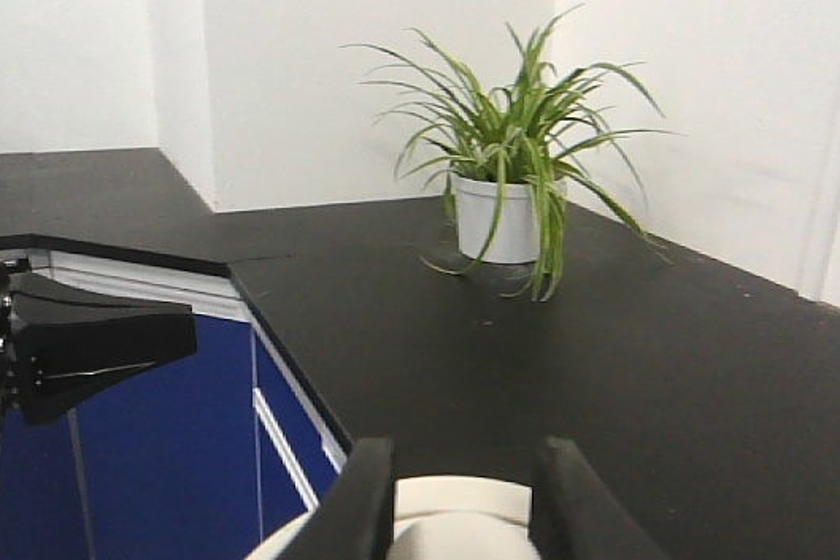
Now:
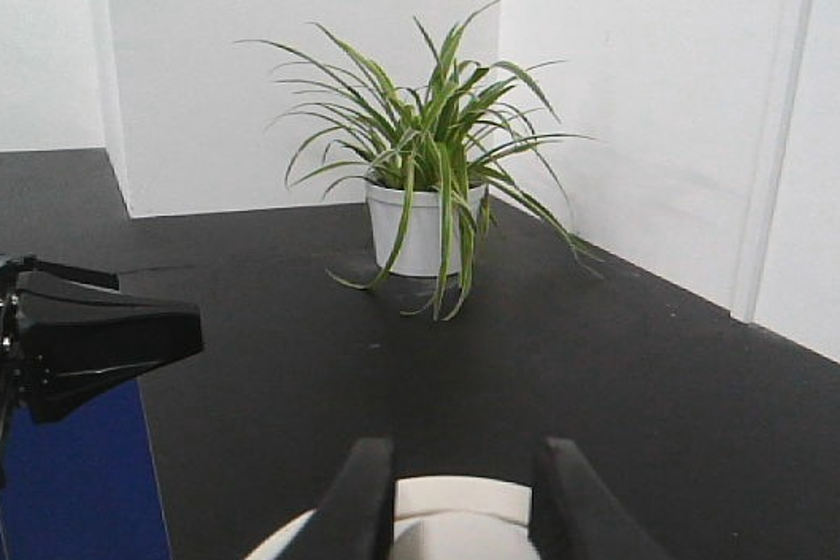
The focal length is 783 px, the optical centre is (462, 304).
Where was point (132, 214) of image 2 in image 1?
[215, 209]
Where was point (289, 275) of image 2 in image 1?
[386, 262]
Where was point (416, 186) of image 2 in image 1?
[507, 178]
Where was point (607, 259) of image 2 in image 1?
[670, 247]
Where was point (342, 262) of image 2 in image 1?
[429, 251]
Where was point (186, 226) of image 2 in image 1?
[271, 219]
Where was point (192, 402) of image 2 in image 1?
[350, 371]
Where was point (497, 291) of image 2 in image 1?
[581, 275]
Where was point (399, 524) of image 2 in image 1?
moved
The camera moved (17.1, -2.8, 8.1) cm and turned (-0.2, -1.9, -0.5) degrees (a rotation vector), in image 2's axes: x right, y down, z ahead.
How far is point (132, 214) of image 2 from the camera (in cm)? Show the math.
Same point in image 1: (215, 209)
Lens distortion: small
Corrected for the turn = (215, 209) rotated by (0.2, 1.9, 0.5) degrees = (244, 205)
Parallax in x = 244 - 132 = 112 px
Pixels from centre = 244 - 462 = -218 px
Depth = (focal length * move right - pixels from centre * move ahead) / parallax = (783 * 17.1 - (-218) * 8.1) / 112 = (13389.3 - (-1765.8)) / 112 = 15155.1 / 112 = 135.3 cm
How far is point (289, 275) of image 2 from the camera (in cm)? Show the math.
Same point in image 1: (386, 262)
Lens distortion: small
Corrected for the turn = (386, 262) rotated by (0.2, 1.9, 0.5) degrees = (413, 259)
Parallax in x = 413 - 289 = 124 px
Pixels from centre = 413 - 462 = -49 px
Depth = (focal length * move right - pixels from centre * move ahead) / parallax = (783 * 17.1 - (-49) * 8.1) / 124 = (13389.3 - (-396.9)) / 124 = 13786.2 / 124 = 111.2 cm
